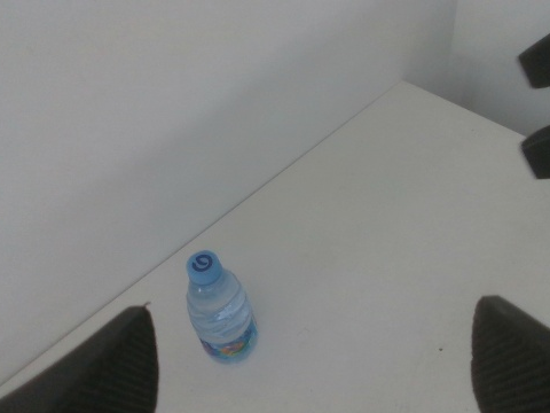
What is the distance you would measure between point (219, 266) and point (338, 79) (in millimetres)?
395

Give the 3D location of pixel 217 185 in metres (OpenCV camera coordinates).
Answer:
(-0.080, -0.029, 0.720)

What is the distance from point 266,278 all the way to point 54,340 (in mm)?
275

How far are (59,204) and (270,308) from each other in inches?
11.01

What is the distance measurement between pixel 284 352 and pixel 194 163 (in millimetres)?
260

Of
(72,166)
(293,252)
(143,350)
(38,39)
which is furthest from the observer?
(293,252)

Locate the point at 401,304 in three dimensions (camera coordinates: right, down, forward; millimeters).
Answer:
(155, 120, 631)

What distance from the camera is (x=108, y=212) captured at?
2.012 ft

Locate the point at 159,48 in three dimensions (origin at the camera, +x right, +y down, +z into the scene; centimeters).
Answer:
(-11.7, -16.0, 53.5)

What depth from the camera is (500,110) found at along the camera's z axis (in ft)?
3.163

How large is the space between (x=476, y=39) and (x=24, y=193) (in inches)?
29.95

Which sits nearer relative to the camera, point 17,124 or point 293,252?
point 17,124

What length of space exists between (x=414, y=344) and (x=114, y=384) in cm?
54.9

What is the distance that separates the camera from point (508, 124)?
972 mm

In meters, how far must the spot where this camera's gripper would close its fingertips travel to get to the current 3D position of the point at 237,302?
0.430

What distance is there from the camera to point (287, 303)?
0.665 m

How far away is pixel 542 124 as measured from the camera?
0.913m

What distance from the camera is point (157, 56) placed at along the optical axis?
53.9 cm

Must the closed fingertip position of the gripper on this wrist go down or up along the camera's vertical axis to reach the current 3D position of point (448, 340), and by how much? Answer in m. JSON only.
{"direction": "down", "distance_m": 0.122}

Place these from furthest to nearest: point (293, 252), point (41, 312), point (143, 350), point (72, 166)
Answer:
point (293, 252) > point (41, 312) > point (72, 166) > point (143, 350)

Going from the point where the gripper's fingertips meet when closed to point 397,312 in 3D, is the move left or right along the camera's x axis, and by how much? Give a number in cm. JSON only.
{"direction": "right", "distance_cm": 13.9}

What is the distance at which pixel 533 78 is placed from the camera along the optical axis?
289mm

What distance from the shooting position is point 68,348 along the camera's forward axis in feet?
2.180

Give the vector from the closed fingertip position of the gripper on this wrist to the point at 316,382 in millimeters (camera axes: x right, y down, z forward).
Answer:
(39, 169, 472)

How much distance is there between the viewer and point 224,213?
30.10 inches

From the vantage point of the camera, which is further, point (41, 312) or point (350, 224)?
point (350, 224)

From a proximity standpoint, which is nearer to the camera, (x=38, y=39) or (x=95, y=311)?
(x=38, y=39)
